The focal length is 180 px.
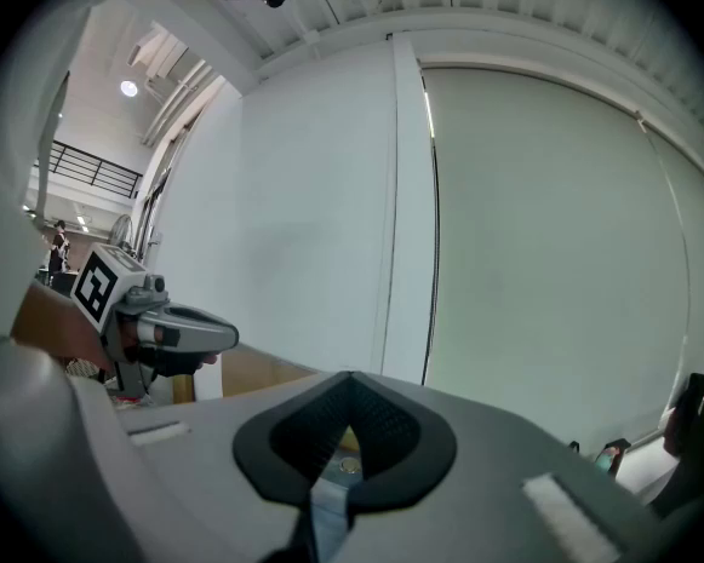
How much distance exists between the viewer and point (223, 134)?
92.0cm

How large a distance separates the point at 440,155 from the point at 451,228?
0.32m

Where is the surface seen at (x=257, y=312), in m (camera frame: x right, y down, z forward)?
(-0.321, 0.106, 0.576)

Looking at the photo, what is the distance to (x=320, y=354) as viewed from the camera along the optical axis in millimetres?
484

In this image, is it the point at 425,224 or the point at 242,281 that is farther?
the point at 242,281

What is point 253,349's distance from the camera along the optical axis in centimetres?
53.0

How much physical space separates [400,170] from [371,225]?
171mm

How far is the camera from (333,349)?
47.3 centimetres

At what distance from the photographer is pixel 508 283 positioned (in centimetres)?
49.8

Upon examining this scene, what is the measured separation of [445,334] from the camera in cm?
54.8

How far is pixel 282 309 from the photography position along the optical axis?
21.32 inches

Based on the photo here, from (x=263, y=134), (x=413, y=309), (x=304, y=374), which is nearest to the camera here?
(x=413, y=309)

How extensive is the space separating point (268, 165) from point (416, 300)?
78.5 cm

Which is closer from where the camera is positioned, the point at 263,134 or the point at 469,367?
the point at 469,367

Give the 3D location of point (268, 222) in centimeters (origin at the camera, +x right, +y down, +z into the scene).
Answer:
(-30.2, -21.6, 61.3)

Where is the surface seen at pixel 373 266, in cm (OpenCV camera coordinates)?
(5.6, -3.7, 46.5)

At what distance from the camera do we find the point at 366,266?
47.2 cm

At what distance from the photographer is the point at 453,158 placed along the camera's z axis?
1.943 ft

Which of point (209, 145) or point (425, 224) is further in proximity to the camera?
point (209, 145)

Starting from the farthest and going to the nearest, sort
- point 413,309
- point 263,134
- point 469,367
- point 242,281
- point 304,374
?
point 263,134, point 242,281, point 469,367, point 304,374, point 413,309

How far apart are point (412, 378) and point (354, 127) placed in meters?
0.81

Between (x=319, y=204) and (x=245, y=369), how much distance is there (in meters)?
0.60

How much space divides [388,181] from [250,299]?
23.25 inches
